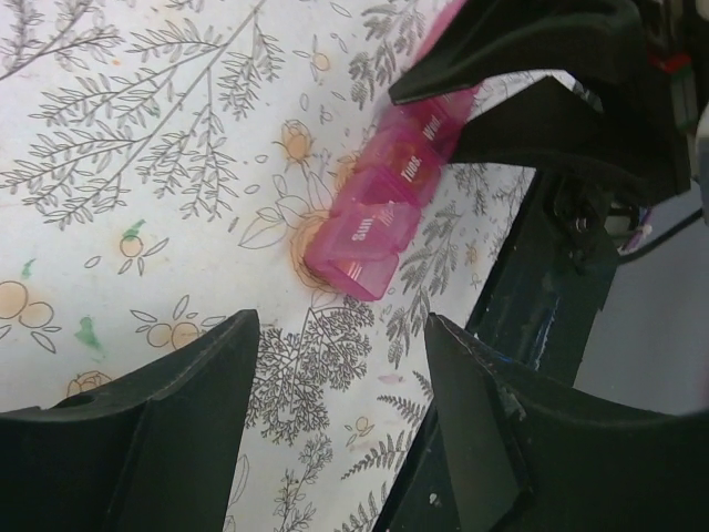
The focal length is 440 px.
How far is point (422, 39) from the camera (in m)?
0.264
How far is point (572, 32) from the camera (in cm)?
14.1
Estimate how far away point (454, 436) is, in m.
0.110
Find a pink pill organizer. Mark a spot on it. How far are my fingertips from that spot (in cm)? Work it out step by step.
Where the fingertips would meet: pixel (341, 322), depth ~ 14.9 cm
Pink pill organizer: pixel (356, 248), depth ~ 20.1 cm
Ahead = object depth - fingertip depth = 20.1 - 14.9 = 5.2 cm
Right of the fingertips ~ 0.6 cm
Down from the fingertips ~ -2.8 cm
Total distance = sqrt(ahead**2 + right**2 + down**2) = sqrt(5.2**2 + 0.6**2 + (-2.8)**2) = 5.9 cm
